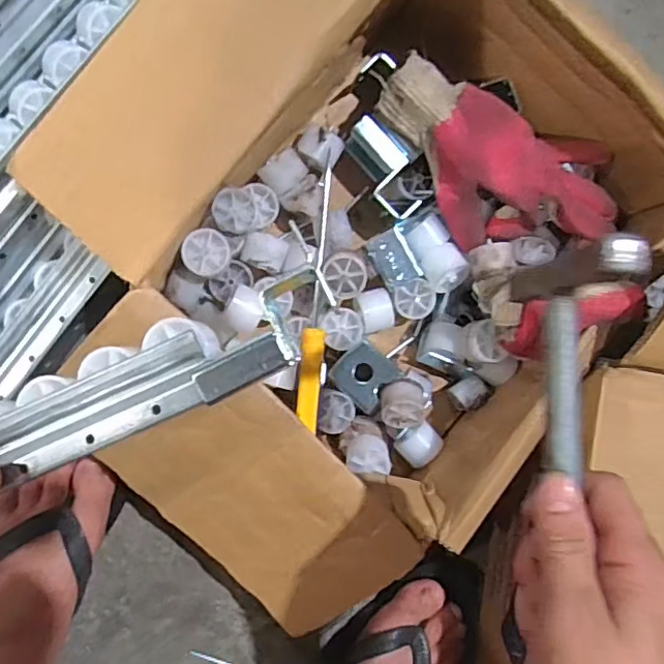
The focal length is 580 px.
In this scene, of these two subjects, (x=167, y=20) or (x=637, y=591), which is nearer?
(x=637, y=591)

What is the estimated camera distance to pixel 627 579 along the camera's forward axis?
0.790ft

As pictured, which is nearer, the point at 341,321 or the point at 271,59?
the point at 271,59

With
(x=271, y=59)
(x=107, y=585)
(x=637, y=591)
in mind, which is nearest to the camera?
(x=637, y=591)

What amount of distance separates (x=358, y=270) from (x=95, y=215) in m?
0.191

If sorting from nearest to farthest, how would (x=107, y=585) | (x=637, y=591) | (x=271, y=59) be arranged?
(x=637, y=591) < (x=271, y=59) < (x=107, y=585)

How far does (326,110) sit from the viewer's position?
496 millimetres

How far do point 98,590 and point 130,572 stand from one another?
0.028 meters

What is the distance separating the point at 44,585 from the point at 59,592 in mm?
11

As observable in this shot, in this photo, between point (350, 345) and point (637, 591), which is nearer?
point (637, 591)

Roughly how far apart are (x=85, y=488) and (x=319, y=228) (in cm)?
27.0

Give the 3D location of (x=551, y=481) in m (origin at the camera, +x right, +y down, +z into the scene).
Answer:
(0.103, 0.070, 0.273)

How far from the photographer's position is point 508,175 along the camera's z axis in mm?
441

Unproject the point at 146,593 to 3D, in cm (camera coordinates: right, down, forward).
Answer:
(-15.6, 21.9, 48.8)

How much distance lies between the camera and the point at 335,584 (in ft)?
1.370

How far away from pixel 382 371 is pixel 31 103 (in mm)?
319

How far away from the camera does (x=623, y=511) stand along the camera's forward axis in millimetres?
260

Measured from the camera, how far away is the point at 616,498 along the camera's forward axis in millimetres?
265

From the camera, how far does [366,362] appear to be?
0.482 meters

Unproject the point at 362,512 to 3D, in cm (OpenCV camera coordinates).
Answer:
(2.1, 12.3, 39.8)

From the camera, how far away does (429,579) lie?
502 millimetres

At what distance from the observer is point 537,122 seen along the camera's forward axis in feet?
1.642

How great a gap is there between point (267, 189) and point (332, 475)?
0.227 metres
